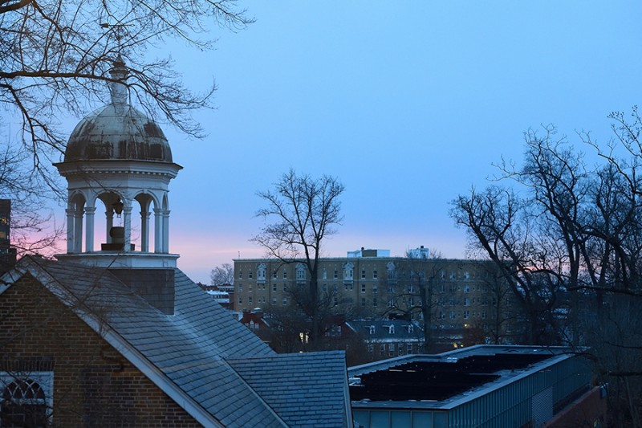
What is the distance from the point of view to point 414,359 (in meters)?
46.3

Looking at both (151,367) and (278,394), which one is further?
(278,394)

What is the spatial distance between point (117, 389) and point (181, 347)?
262 cm

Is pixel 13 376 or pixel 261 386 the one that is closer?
pixel 13 376

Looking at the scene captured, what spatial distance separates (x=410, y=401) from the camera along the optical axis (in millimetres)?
28312

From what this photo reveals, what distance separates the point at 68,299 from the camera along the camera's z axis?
12.5 m

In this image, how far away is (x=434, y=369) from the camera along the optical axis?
40.6 m

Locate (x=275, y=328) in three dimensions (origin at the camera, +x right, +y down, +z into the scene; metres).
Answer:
(-3.48, 8.74, 66.44)

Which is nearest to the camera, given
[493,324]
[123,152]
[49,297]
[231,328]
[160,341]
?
[49,297]

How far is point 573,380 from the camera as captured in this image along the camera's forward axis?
2056 inches

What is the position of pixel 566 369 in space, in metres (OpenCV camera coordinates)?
(14.29, 9.04, 50.31)

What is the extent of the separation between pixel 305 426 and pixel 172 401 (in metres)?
2.91

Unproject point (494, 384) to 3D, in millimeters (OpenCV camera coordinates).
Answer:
(7114, 6966, 35469)

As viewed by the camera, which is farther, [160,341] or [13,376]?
[160,341]

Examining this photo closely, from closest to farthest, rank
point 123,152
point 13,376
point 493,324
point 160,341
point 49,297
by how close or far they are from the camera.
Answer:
point 13,376 < point 49,297 < point 160,341 < point 123,152 < point 493,324

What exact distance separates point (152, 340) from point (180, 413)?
1761mm

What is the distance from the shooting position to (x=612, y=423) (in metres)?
34.8

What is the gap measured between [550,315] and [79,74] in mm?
39215

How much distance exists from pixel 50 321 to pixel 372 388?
61.4ft

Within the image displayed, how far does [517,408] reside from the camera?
37531 millimetres

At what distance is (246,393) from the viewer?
17641 millimetres

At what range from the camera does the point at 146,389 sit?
15133 millimetres

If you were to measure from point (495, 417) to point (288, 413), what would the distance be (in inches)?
723
